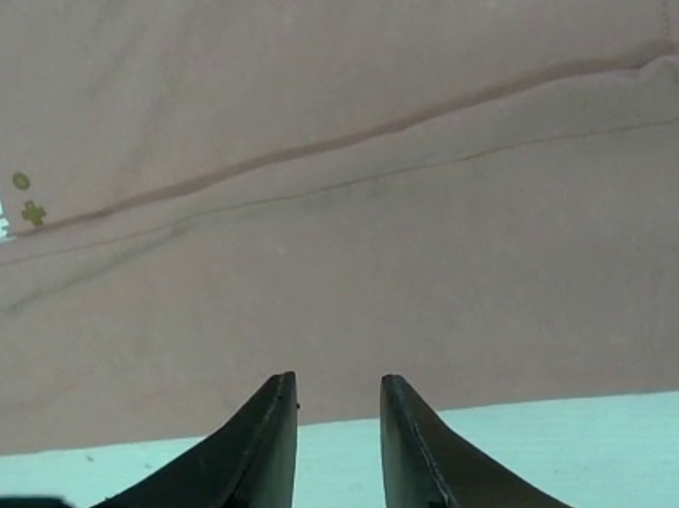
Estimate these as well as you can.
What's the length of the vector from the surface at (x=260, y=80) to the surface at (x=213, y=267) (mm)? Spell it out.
seventy-five millimetres
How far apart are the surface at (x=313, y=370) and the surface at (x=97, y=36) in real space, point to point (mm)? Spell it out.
one hundred fifty millimetres
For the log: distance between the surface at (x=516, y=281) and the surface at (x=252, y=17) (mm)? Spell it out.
one hundred twenty-nine millimetres
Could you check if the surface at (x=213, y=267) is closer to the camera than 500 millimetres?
yes
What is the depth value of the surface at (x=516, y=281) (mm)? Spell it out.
two hundred thirty-eight millimetres
